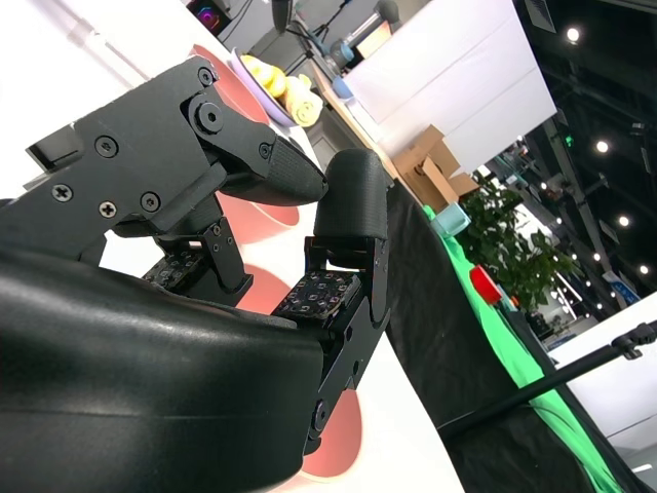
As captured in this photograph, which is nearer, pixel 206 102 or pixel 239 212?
pixel 206 102

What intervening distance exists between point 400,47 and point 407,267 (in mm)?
1402

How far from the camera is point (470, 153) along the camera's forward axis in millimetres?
2385

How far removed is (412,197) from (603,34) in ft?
10.373

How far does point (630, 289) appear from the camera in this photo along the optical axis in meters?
4.328

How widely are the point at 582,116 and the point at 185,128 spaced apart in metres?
4.783

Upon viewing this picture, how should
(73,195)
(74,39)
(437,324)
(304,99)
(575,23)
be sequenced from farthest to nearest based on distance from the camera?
(575,23), (437,324), (304,99), (74,39), (73,195)

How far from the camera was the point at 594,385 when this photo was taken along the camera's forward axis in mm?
1708

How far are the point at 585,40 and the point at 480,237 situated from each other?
72.38 inches

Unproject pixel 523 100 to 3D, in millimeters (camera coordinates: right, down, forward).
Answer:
(1078, -840, 2260)

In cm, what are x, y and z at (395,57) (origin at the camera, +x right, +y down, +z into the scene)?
(31.9, -95.6, 200.2)

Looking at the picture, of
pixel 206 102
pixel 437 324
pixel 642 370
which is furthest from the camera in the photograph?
pixel 642 370

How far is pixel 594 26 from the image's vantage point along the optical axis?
10.387 feet

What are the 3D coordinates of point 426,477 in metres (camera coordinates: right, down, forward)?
(0.098, 0.235, 0.414)

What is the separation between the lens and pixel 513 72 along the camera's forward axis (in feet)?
7.063

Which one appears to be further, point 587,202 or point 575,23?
point 587,202

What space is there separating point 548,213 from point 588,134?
0.890 m

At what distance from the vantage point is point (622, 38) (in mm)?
3020

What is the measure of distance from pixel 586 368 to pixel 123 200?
0.791 metres

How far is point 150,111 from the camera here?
0.078 m

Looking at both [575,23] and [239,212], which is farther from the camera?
[575,23]

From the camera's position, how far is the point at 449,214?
110.2 centimetres

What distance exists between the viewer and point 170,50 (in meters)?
0.588
